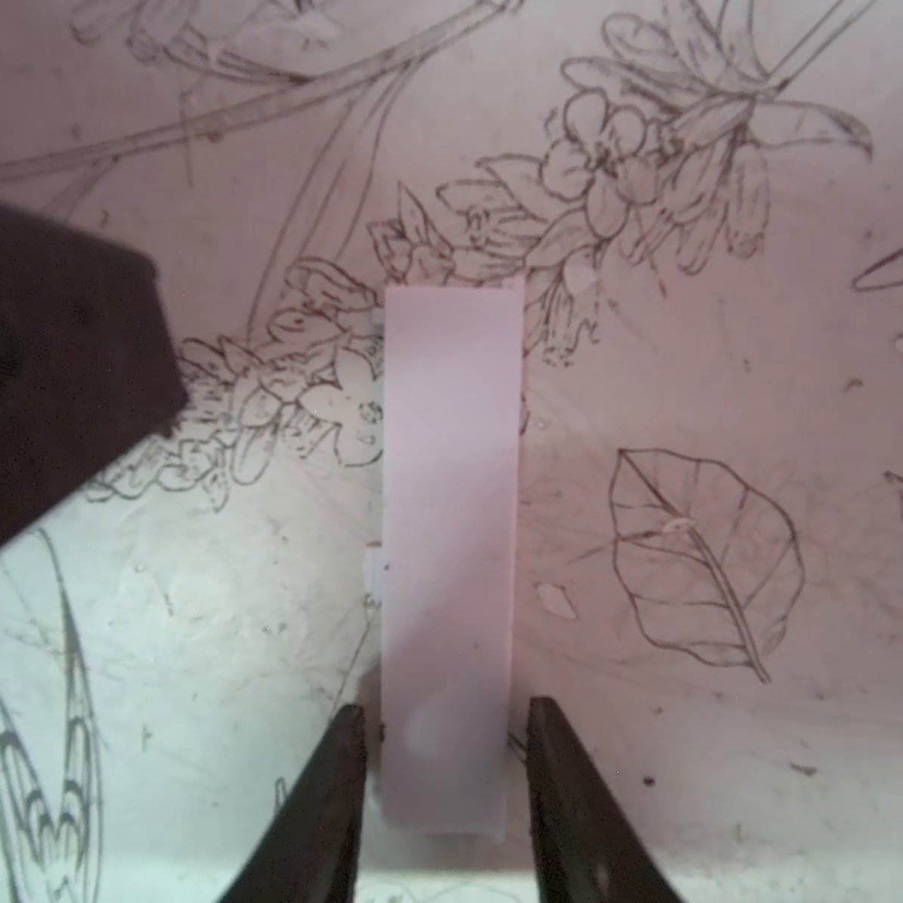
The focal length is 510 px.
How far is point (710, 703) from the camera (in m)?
0.098
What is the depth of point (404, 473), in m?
0.089
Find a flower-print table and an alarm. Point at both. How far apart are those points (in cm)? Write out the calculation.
Flower-print table: pixel (753, 743), depth: about 9.9 cm
Alarm: pixel (450, 509), depth: about 9.0 cm
Gap across the image: about 7.4 cm
Depth gap = 9.9 - 9.0 = 0.9 cm
Straight-line distance = sqrt(gap across the image^2 + depth gap^2) = sqrt(7.4^2 + 0.9^2) = 7.5 cm
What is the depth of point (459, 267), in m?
0.090
